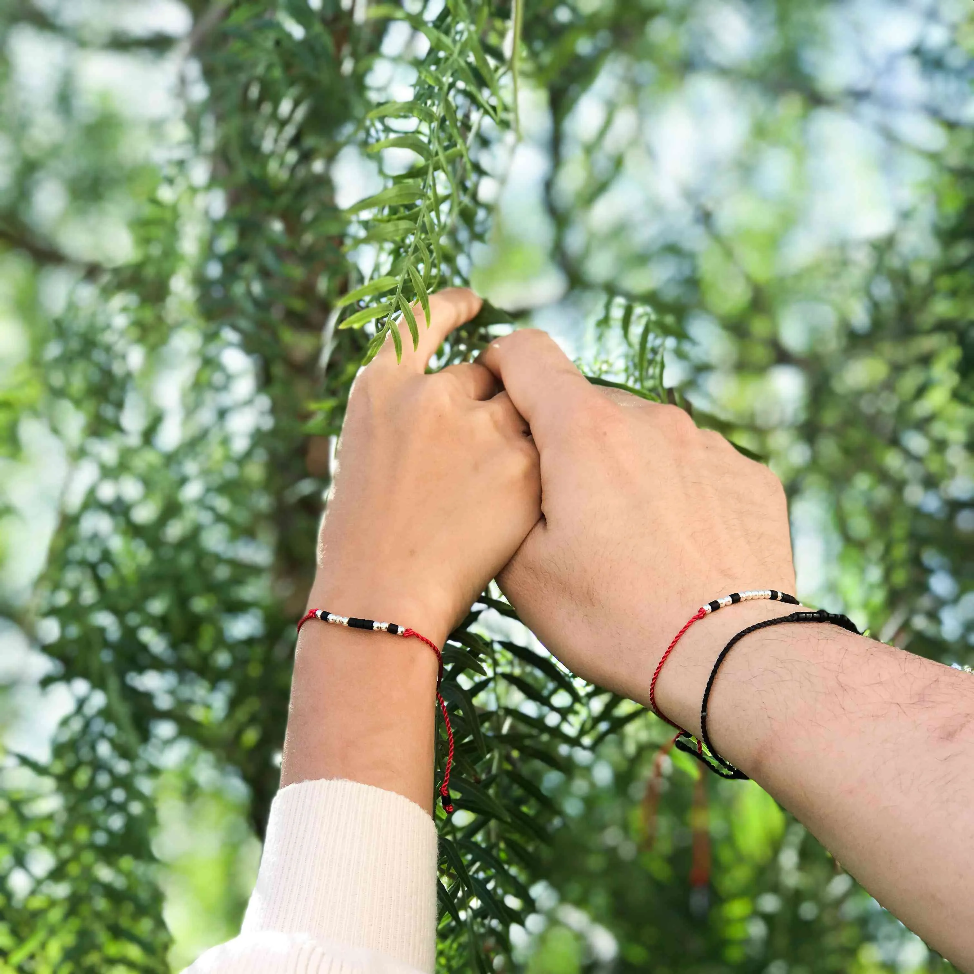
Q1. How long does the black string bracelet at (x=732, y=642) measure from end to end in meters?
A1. around 0.073 m

